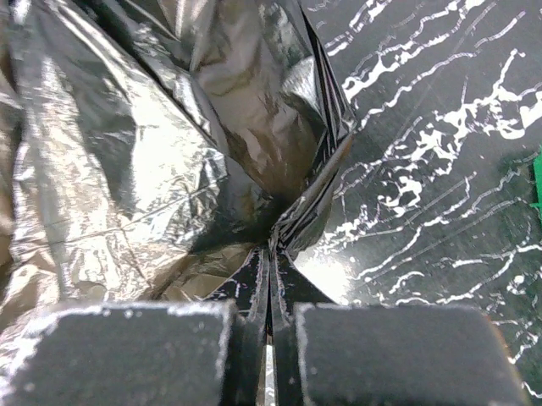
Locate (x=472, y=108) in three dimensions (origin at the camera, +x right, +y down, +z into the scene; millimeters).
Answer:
(208, -103, 345)

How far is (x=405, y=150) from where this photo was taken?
0.361 meters

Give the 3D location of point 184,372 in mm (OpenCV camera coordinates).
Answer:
(-8, 16, 31)

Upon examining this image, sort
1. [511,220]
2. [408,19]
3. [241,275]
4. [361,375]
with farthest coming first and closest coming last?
1. [408,19]
2. [511,220]
3. [241,275]
4. [361,375]

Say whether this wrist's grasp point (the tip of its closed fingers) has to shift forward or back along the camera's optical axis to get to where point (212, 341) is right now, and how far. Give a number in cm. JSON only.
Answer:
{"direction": "back", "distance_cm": 11.7}

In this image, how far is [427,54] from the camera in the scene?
0.359 meters

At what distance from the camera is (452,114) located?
349mm

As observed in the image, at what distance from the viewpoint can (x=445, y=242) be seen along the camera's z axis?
0.346m

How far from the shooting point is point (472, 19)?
348 mm

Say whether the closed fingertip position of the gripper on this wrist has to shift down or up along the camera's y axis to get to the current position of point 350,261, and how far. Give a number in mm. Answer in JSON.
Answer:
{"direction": "down", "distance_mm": 43}

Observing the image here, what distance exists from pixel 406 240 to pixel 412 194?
50 mm

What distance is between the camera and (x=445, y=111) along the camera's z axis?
1.153 feet

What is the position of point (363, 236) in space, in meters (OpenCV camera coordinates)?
(0.099, 0.033, 0.369)

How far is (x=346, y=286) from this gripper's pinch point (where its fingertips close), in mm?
247

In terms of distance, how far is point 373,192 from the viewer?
1.207ft

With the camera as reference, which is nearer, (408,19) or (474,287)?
(474,287)

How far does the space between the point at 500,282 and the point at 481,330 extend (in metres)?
0.367

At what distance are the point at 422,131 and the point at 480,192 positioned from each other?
87 millimetres

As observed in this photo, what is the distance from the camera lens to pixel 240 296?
0.086 meters

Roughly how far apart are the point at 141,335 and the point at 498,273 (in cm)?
38.7

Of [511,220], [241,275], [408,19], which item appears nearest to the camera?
[241,275]

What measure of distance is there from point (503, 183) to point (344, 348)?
1.242ft

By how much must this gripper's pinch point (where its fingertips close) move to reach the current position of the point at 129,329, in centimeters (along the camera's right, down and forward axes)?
(-1.3, -0.7, -11.6)

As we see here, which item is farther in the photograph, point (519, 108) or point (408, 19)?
point (408, 19)

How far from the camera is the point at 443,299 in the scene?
34.4 centimetres

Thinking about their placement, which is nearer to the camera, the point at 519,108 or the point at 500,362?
the point at 500,362

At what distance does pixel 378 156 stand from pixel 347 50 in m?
0.130
